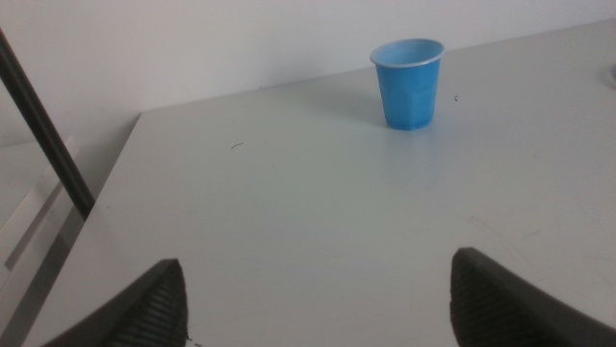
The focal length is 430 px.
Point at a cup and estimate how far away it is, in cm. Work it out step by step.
Location: (414, 100)
Edges: (407, 40), (407, 129)
Apparent span = 129 − 40 = 89 px
Real span ≈ 9.4 cm
Depth = focal length × real span / apparent span = 430 × 9.4 / 89 = 45.4 cm
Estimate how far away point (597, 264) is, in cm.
27.9
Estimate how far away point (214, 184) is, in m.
0.441
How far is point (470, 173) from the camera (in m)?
0.384
